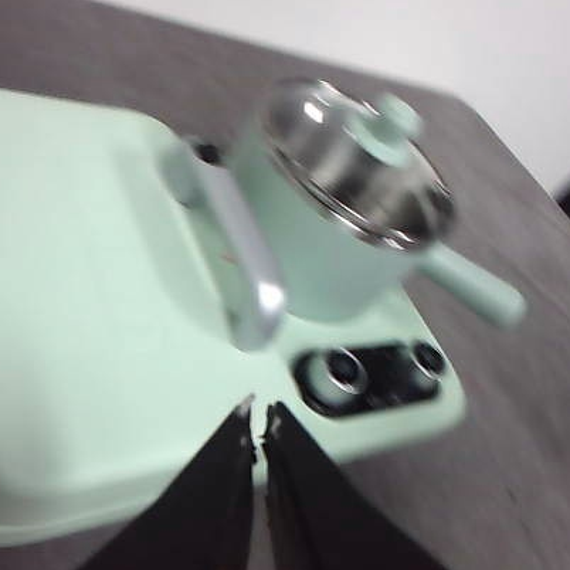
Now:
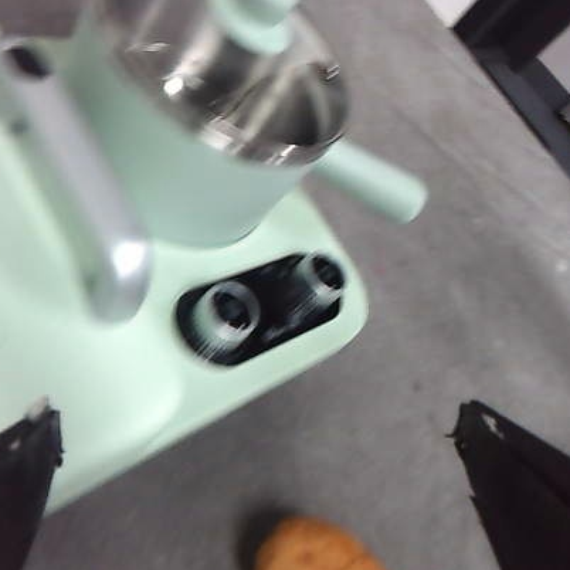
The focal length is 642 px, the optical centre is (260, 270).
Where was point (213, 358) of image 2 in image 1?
[323, 408]
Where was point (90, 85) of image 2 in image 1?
[248, 178]
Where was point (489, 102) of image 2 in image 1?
out of view
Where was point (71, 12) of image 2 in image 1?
[224, 145]
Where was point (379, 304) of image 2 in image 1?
[474, 411]
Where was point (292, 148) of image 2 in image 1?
[405, 236]
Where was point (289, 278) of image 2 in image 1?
[392, 360]
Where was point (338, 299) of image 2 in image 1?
[436, 384]
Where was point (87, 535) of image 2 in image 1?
hidden
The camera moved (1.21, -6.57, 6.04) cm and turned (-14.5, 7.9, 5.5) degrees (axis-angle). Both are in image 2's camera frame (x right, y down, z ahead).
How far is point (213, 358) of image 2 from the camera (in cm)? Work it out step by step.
In image 1: (323, 408)
Lens distortion: small
Corrected for the turn = (323, 408) rotated by (14.5, -7.9, -5.5) degrees = (238, 241)
Disparity in y = 241 - 358 = -117 px
Pixels from centre = 241 - 270 = -29 px
Depth = (focal length * move down - pixels from centre * move ahead) / disparity = (642 * (-6.57) - (-29) * 6.04) / (-117) = (-4217.94 - (-175.16)) / (-117) = -4042.78 / (-117) = 34.6 cm
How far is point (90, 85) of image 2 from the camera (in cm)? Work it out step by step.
In image 1: (248, 178)
Lens distortion: small
Corrected for the turn = (248, 178) rotated by (14.5, -7.9, -5.5) degrees = (136, 6)
Disparity in y = 6 - 85 = -79 px
Pixels from centre = 6 - 270 = -264 px
Depth = (focal length * move down - pixels from centre * move ahead) / disparity = (642 * (-6.57) - (-264) * 6.04) / (-79) = (-4217.94 - (-1594.56)) / (-79) = -2623.38 / (-79) = 33.2 cm
